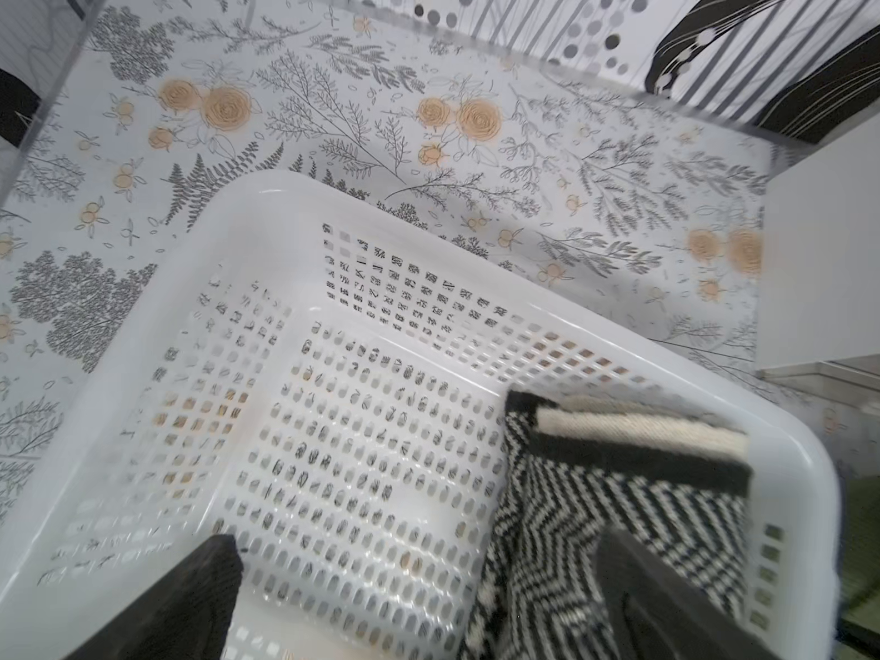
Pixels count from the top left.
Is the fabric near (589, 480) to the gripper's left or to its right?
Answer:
Right.
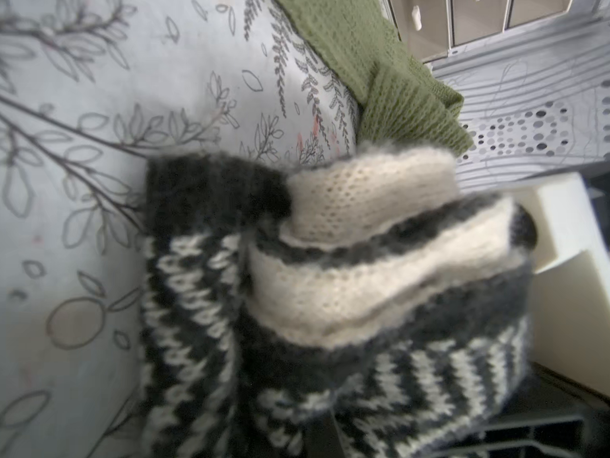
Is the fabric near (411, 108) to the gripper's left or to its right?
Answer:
Right.
